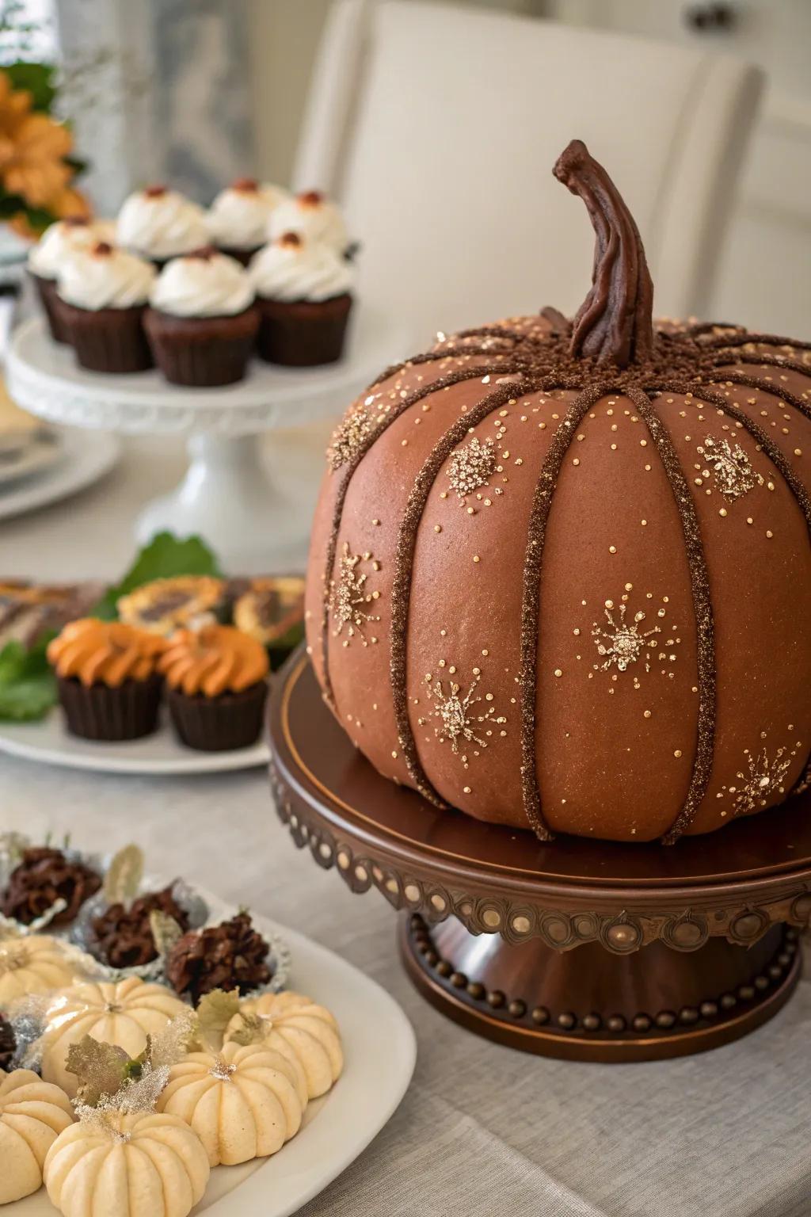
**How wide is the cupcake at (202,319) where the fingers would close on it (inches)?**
2.5in.

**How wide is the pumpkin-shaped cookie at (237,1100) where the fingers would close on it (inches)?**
2.1in.

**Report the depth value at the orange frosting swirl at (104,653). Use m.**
1.080m.

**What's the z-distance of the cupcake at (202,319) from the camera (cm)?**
123.0cm.

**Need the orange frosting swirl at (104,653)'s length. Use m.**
0.056m.

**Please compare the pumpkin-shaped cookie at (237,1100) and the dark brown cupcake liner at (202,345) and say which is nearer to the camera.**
The pumpkin-shaped cookie.

